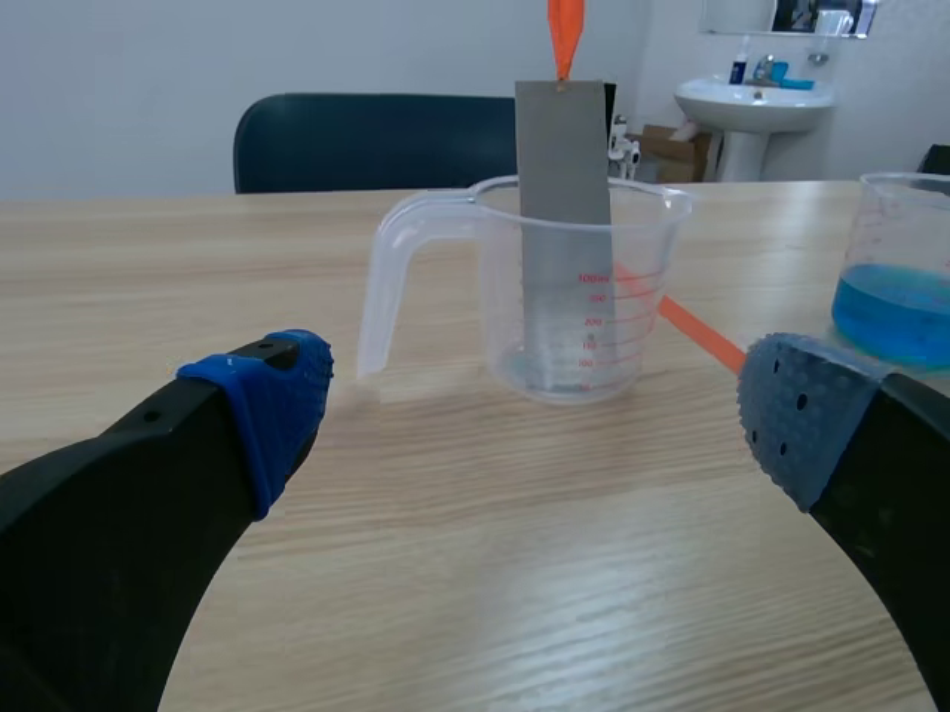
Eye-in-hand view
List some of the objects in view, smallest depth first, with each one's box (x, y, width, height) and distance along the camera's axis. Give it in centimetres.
clear plastic measuring cup: [358, 177, 334, 226]; 22.5 cm
gray metal strip: [515, 82, 100, 311]; 27.9 cm
cup with blue liquid: [833, 174, 117, 194]; 30.0 cm
orange ribbon: [615, 263, 130, 112]; 34.6 cm
dark chair: [233, 93, 284, 100]; 69.3 cm
white pedestal sink: [674, 77, 160, 105]; 184.2 cm
silver faucet: [747, 55, 32, 31]; 193.5 cm
cardboard box: [629, 125, 83, 59]; 201.8 cm

